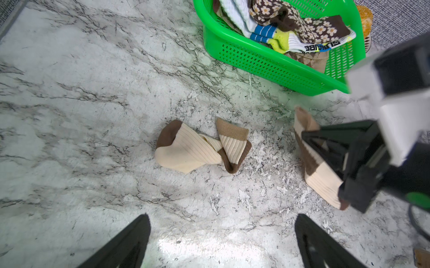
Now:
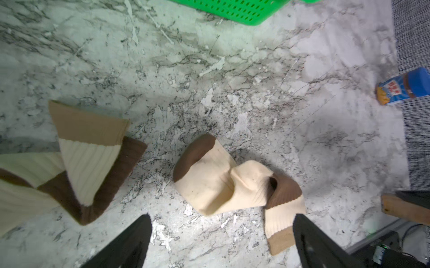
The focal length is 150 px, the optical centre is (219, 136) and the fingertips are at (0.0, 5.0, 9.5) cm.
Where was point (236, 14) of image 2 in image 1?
[301, 90]
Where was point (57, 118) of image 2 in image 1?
[220, 126]
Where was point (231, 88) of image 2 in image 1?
[293, 129]
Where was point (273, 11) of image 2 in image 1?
[322, 91]
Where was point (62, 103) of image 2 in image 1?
[222, 120]
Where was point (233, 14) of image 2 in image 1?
[298, 89]
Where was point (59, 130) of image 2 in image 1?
[218, 130]
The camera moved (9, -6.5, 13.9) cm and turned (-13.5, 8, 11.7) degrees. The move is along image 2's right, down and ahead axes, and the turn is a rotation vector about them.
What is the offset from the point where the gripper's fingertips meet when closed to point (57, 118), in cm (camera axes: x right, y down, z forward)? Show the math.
Same point in image 1: (220, 126)
Lens distortion: small
With the camera's turn undone = (220, 126) rotated by (13.5, -8, -11.7) degrees = (193, 91)
Parallax in x = 193 - 57 = 136 px
Pixels from centre = 193 - 219 = -26 px
Depth = (focal length * move right - pixels from centre * move ahead) / parallax = (150 * 9 - (-26) * 13.9) / 136 = (1350 - (-361.4)) / 136 = 1711.4 / 136 = 12.6 cm
Right of the camera = (x - centre x) * depth / focal length = (57 - 219) * 12.6 / 150 = -13.6 cm
Down from the camera = (y - centre y) * depth / focal length = (118 - 136) * 12.6 / 150 = -1.5 cm
Offset = (right, down, depth) - fingertips = (-13.6, -1.5, 12.6) - (0.0, 5.0, 9.5) = (-13.6, -6.5, 3.1) cm
Between the fingers? no
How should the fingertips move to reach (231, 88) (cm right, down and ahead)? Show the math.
Same point in image 1: (293, 129)
Lens distortion: small
With the camera's turn undone = (293, 129) rotated by (13.5, -8, -11.7) degrees = (265, 81)
Parallax in x = 265 - 231 = 34 px
Pixels from centre = 265 - 219 = 46 px
Depth = (focal length * move right - pixels from centre * move ahead) / parallax = (150 * 9 - 46 * 13.9) / 34 = (1350 - 639.4) / 34 = 710.6 / 34 = 20.9 cm
Right of the camera ≈ 1.6 cm
Down from the camera ≈ -6.2 cm
Offset = (right, down, depth) - fingertips = (1.6, -6.2, 20.9) - (0.0, 5.0, 9.5) = (1.6, -11.2, 11.4) cm
Between the fingers? no
